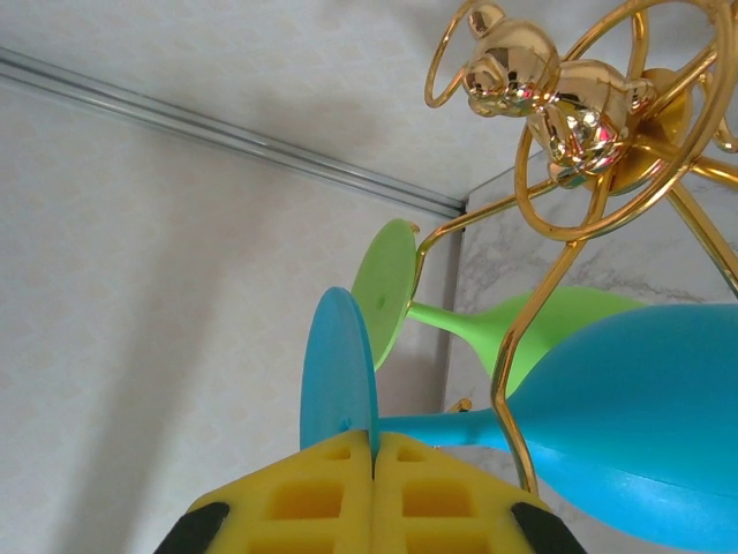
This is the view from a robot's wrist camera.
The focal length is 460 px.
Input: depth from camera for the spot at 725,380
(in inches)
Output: 4.5 inches, roughly.
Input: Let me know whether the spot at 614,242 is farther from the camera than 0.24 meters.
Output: Yep
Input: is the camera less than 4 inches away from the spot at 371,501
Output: Yep
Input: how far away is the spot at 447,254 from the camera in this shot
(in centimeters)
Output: Roughly 85.7 centimeters from the viewpoint.
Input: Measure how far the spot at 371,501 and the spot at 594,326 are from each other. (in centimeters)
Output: Just about 10.8 centimeters.
